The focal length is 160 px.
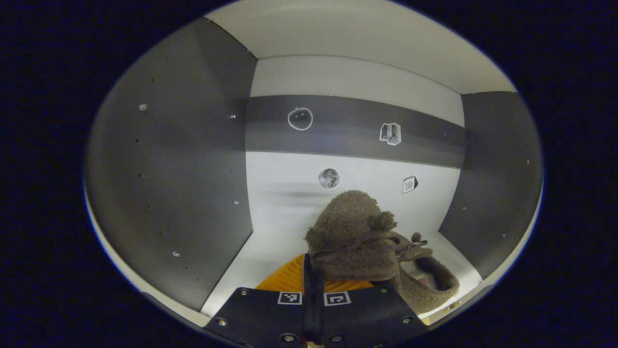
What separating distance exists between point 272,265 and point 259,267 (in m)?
0.025

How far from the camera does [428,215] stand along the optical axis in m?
0.306

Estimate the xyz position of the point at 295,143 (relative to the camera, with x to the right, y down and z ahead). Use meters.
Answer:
(-0.026, -0.062, 0.266)

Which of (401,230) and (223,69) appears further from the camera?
(401,230)

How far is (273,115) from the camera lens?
9.86 inches

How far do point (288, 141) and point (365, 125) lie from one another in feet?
0.464

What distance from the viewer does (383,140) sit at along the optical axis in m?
0.258

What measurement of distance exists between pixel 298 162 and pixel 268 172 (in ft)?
0.203

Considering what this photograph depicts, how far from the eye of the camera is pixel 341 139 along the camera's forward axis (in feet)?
0.857

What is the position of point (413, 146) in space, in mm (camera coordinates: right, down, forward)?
(210, -64, 257)

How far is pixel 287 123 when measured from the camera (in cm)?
25.5

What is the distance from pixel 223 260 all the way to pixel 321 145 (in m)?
0.282

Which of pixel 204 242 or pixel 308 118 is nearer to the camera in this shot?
pixel 204 242

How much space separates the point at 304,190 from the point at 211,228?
18.2cm

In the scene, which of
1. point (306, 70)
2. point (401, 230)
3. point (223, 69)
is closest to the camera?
point (223, 69)

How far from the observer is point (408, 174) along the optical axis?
0.904 ft

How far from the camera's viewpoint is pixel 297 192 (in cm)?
29.4

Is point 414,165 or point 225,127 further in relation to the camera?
point 414,165

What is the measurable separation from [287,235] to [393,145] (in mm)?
313

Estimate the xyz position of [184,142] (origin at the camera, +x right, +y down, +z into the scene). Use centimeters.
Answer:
(-12.8, -3.7, 11.7)

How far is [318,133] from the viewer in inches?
10.20

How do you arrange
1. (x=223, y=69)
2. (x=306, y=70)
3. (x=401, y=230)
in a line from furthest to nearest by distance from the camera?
(x=401, y=230), (x=306, y=70), (x=223, y=69)

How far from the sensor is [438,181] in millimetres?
277
